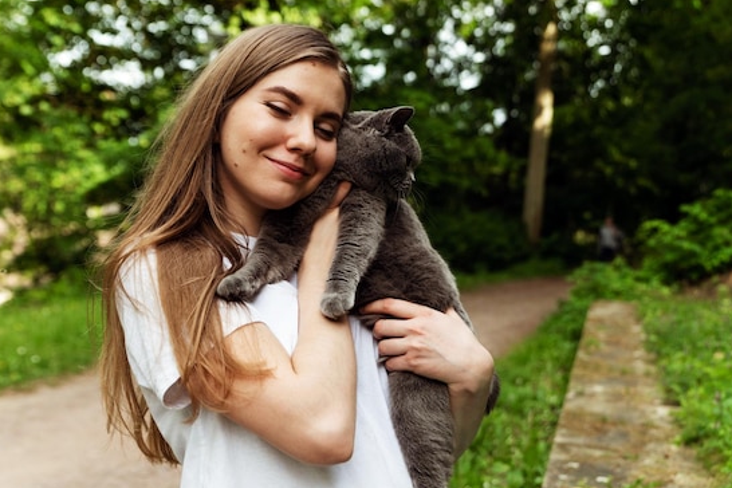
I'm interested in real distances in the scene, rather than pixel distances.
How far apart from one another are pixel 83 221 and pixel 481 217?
1018 centimetres

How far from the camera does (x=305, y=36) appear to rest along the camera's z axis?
170cm

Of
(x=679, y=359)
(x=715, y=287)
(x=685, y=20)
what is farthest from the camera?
(x=685, y=20)

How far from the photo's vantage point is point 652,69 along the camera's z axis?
21126mm

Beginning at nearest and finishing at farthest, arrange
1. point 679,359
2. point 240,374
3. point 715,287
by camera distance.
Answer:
point 240,374
point 679,359
point 715,287

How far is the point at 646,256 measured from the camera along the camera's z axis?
12911 mm

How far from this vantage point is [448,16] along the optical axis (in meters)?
15.7

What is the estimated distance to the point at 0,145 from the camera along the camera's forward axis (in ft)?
40.4

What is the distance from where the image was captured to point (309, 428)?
1.36 m

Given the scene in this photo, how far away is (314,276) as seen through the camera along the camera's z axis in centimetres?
170

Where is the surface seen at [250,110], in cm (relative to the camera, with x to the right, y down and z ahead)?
(-27, -31, 164)

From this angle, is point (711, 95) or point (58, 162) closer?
point (58, 162)

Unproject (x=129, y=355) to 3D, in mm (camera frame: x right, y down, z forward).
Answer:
(-533, 252, 1589)

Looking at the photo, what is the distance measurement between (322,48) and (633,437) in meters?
2.96

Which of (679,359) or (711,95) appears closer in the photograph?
(679,359)

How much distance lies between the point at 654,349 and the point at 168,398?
538 centimetres

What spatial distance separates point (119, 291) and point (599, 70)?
2118 cm

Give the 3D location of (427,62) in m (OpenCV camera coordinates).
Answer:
(1.22, -3.63, 14.13)

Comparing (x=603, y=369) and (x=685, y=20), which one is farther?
(x=685, y=20)

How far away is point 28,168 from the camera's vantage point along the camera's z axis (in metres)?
11.6

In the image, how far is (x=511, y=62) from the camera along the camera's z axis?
19543 mm

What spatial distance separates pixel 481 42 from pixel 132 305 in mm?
18380

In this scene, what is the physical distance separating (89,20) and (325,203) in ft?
40.1
